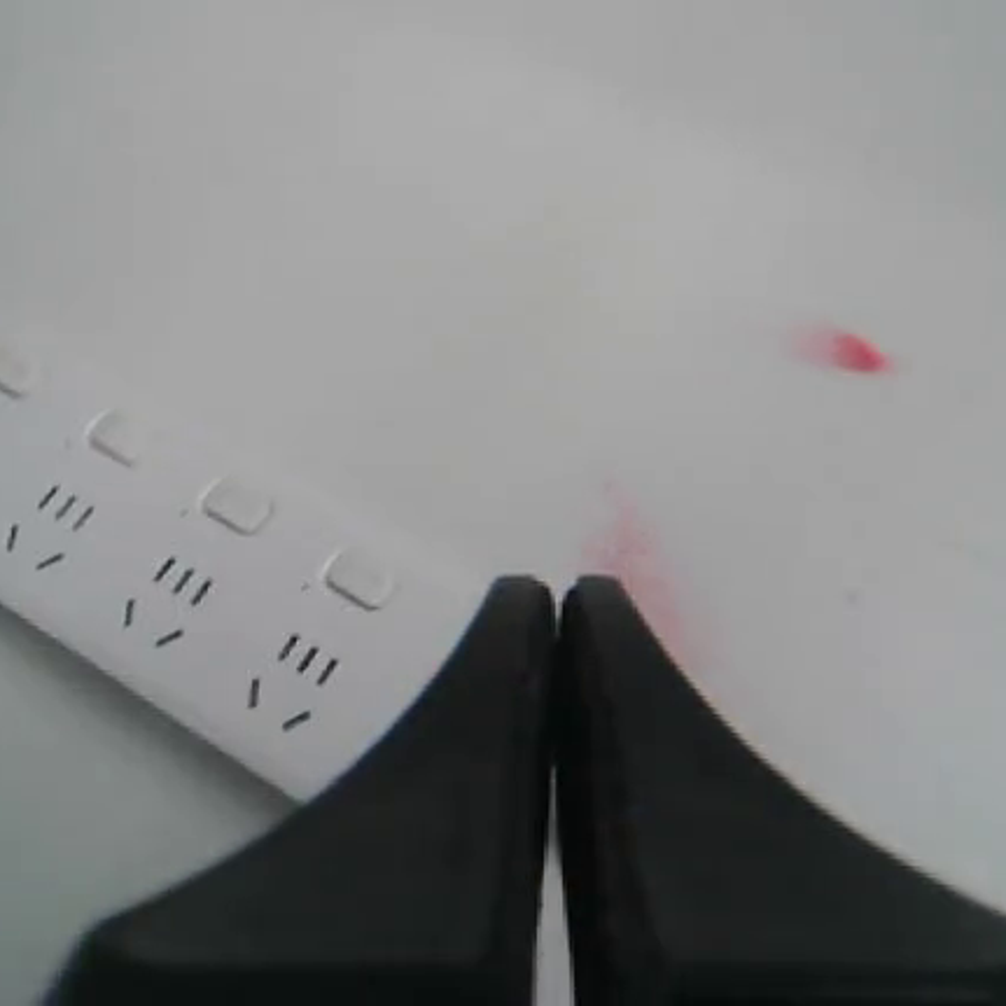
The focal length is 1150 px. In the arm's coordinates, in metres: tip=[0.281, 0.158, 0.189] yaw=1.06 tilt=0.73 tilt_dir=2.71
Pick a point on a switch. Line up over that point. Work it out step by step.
Switch: at (229, 503)
Spot straight below the gripper: (583, 794)
Offset right in the image ≈ -0.096 m
Offset up in the image ≈ 0.072 m
Image right, in the arm's axes = (cos(yaw), sin(yaw)) = (cos(1.06), sin(1.06)) = (0.489, 0.872)
Image up, in the arm's axes = (-sin(yaw), cos(yaw)) = (-0.872, 0.489)
Move = offset right × image right + offset up × image up = -0.096 × (0.489, 0.872) + 0.072 × (-0.872, 0.489) = (-0.110, -0.049) m
Target = tip + move = (0.281, 0.158) + (-0.110, -0.049) = (0.171, 0.109) m
Length of the move = √((-0.110)² + (-0.049)²) = 0.120 m
Lined up already (within 0.02 m)? 0.120 ≥ 0.02, so no
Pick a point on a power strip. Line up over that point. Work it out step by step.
Power strip: at (271, 619)
Spot straight below the gripper: (583, 794)
Offset right in the image ≈ -0.080 m
Offset up in the image ≈ 0.040 m
Image right, in the arm's axes = (cos(yaw), sin(yaw)) = (cos(1.06), sin(1.06)) = (0.489, 0.872)
Image up, in the arm's axes = (-sin(yaw), cos(yaw)) = (-0.872, 0.489)
Move = offset right × image right + offset up × image up = -0.080 × (0.489, 0.872) + 0.040 × (-0.872, 0.489) = (-0.074, -0.050) m
Target = tip + move = (0.281, 0.158) + (-0.074, -0.050) = (0.207, 0.108) m
Length of the move = √((-0.074)² + (-0.050)²) = 0.089 m
Lined up already (within 0.02 m)? 0.089 ≥ 0.02, so no
